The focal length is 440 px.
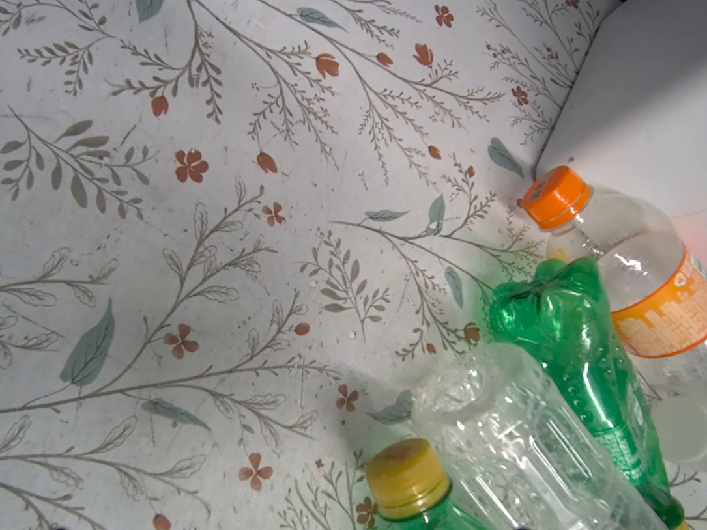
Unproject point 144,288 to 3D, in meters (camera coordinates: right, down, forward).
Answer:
(-0.091, 0.010, 0.179)

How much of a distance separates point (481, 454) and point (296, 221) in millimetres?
130

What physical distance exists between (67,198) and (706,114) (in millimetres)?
295

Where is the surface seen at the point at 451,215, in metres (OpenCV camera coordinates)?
(0.055, -0.026, 0.278)

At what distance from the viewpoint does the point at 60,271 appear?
16.4 cm

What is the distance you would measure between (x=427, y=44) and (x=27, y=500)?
31.8 centimetres

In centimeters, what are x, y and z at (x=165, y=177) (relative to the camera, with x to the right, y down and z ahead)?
(-8.9, -3.8, 19.8)

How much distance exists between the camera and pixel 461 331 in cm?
25.7

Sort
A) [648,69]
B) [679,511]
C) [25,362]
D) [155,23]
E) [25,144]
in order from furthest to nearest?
[648,69]
[679,511]
[155,23]
[25,144]
[25,362]

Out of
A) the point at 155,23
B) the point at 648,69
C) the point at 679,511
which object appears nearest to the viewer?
the point at 155,23

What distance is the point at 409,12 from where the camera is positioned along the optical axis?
0.310 m

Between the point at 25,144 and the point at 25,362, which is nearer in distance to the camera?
the point at 25,362

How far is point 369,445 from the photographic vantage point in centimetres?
21.0

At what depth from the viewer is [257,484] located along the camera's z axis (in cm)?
17.9

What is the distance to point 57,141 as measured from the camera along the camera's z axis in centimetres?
17.8

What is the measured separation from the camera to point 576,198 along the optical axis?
0.864 feet

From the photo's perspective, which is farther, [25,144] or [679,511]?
[679,511]

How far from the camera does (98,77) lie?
0.641 feet

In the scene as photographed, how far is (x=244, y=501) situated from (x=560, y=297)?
0.172 meters

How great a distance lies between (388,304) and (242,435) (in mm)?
100

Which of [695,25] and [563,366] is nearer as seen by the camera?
[563,366]

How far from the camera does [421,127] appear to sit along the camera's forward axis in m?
0.286

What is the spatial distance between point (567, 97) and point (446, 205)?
158mm
